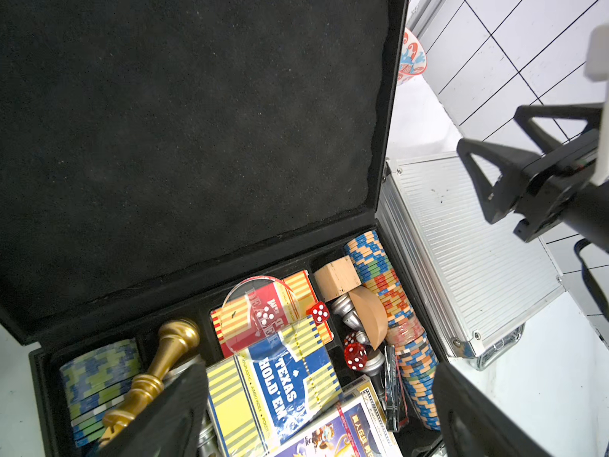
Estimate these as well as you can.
Estimate the camera's range to point (291, 23). Give it in mm.
166 mm

Estimate the camera's range to point (169, 216). Give it in mm.
181 mm

Estimate the camera's range to point (351, 45). Give it in mm.
194 mm

Estimate the camera's range to point (104, 401). Give it in mm.
155 mm

Estimate the camera's range to point (163, 170). Give it in mm.
165 mm

